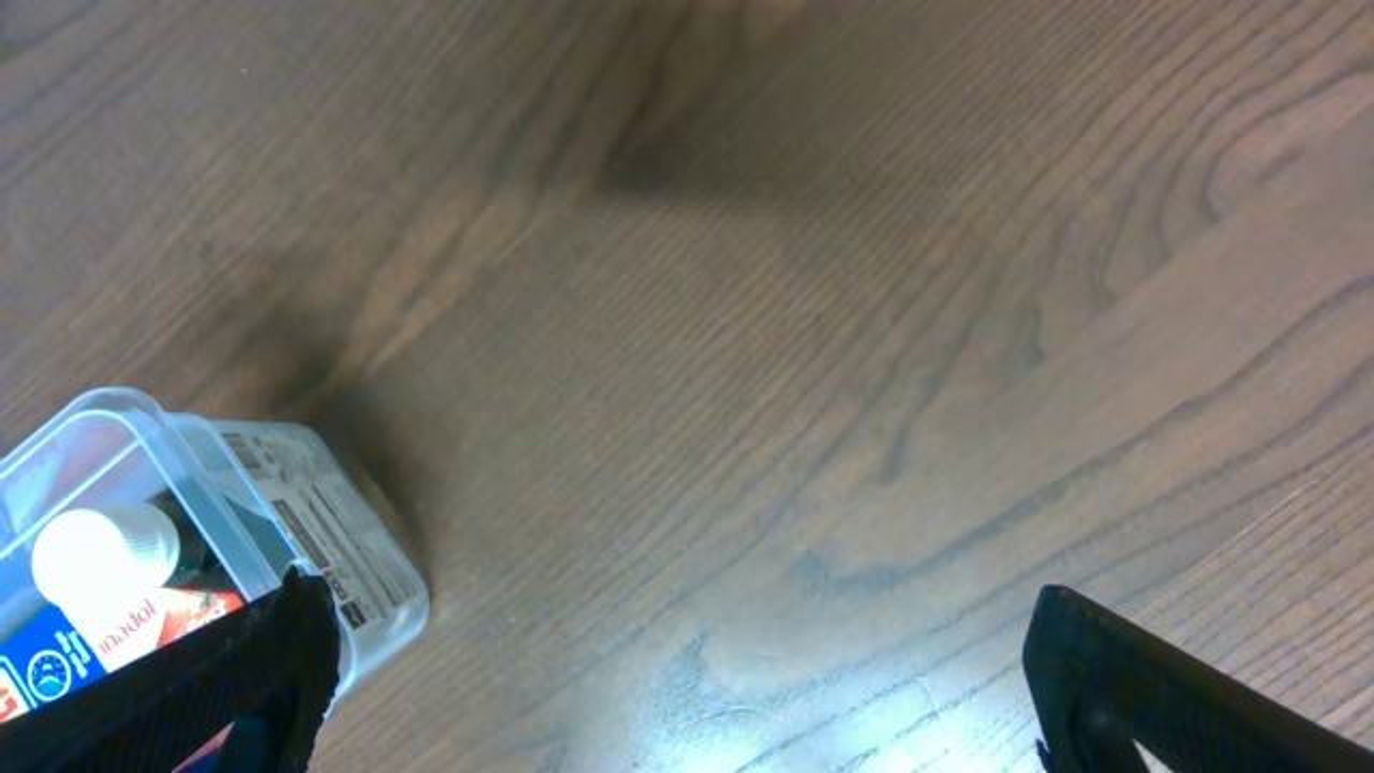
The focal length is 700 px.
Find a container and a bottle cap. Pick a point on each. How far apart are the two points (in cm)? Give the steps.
Container: at (254, 479), depth ≈ 24.4 cm
Bottle cap: at (108, 550), depth ≈ 19.9 cm
Difference across the image ≈ 2.0 cm
Depth difference = 24.4 - 19.9 = 4.5 cm
Distance = √(difference across the image² + depth difference²) = √(2.0² + 4.5²) = 4.9 cm
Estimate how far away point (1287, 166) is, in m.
0.268
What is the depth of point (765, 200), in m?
0.291
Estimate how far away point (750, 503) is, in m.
0.288
